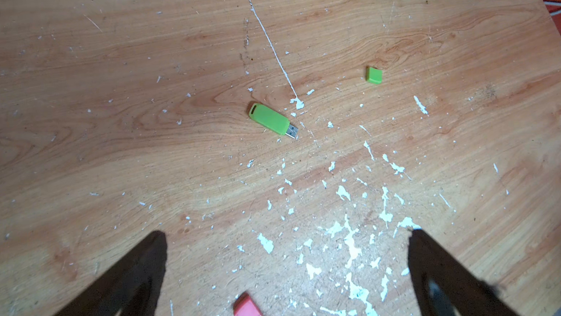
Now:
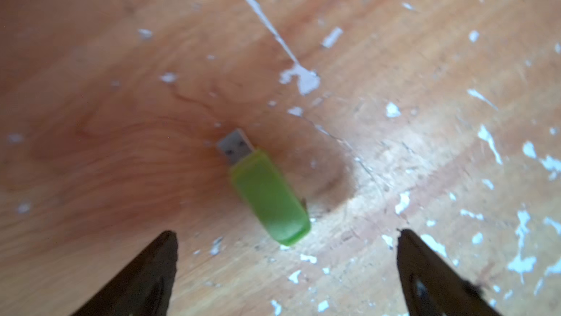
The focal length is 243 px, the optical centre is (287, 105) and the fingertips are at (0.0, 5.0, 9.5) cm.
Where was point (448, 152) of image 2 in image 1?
[351, 148]
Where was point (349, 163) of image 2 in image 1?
[311, 141]
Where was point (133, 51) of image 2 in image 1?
[241, 77]
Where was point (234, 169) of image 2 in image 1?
[266, 130]
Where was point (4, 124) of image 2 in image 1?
[187, 88]
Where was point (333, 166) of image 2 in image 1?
[304, 141]
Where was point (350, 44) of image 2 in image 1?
[316, 95]
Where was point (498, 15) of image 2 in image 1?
[370, 100]
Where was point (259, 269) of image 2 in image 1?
[266, 181]
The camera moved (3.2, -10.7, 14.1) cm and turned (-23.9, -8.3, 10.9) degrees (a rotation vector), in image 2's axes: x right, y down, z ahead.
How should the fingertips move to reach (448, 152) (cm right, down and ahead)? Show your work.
In image 1: (351, 148)
Lens distortion: small
Without the rotation = (351, 148) rotated by (23.9, 8.3, -10.9) degrees = (390, 27)
Shift in y = 27 - 152 = -125 px
Pixels from centre = 27 - 105 = -78 px
Depth = (focal length * move down - pixels from centre * move ahead) / shift = (243 * (-10.7) - (-78) * 14.1) / (-125) = (-2600.1 - (-1099.8)) / (-125) = -1500.3 / (-125) = 12.0 cm
Right of the camera = (x - centre x) * depth / focal length = (448 - 287) * 12.0 / 243 = 8.0 cm
Down from the camera = (y - centre y) * depth / focal length = (152 - 105) * 12.0 / 243 = 2.3 cm
Offset = (right, down, depth) - fingertips = (8.0, 2.3, 12.0) - (0.0, 5.0, 9.5) = (8.0, -2.7, 2.5) cm
Is that point where the fingertips would close? no
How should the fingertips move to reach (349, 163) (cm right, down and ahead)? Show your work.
In image 1: (311, 141)
Lens distortion: small
Without the rotation = (311, 141) rotated by (23.9, 8.3, -10.9) degrees = (346, 29)
Shift in y = 29 - 163 = -134 px
Pixels from centre = 29 - 105 = -76 px
Depth = (focal length * move down - pixels from centre * move ahead) / shift = (243 * (-10.7) - (-76) * 14.1) / (-134) = (-2600.1 - (-1071.6)) / (-134) = -1528.5 / (-134) = 11.4 cm
Right of the camera = (x - centre x) * depth / focal length = (349 - 287) * 11.4 / 243 = 2.9 cm
Down from the camera = (y - centre y) * depth / focal length = (163 - 105) * 11.4 / 243 = 2.7 cm
Offset = (right, down, depth) - fingertips = (2.9, 2.7, 11.4) - (0.0, 5.0, 9.5) = (2.9, -2.3, 1.9) cm
Is that point where the fingertips would close? no
